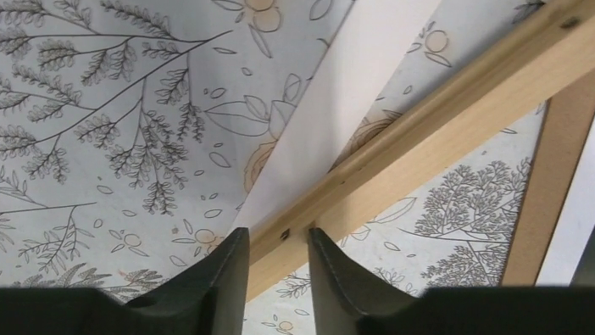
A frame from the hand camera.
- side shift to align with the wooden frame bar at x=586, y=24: Right 9.6 centimeters
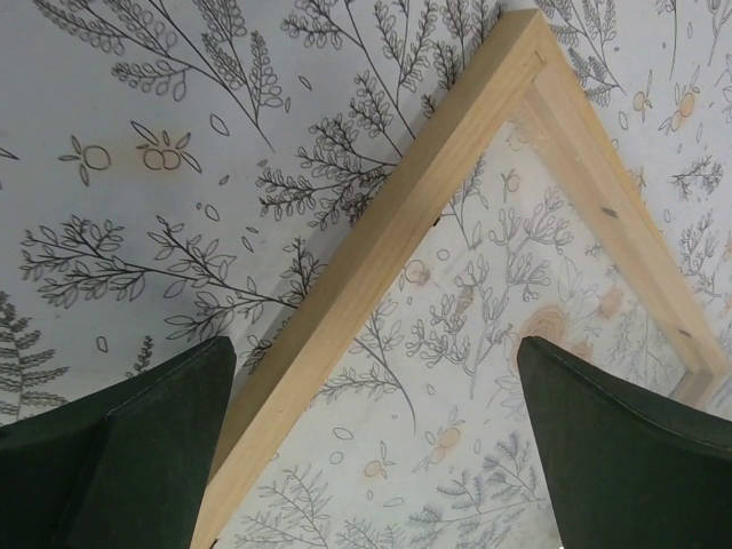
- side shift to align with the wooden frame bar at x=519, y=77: Right 4.7 centimeters
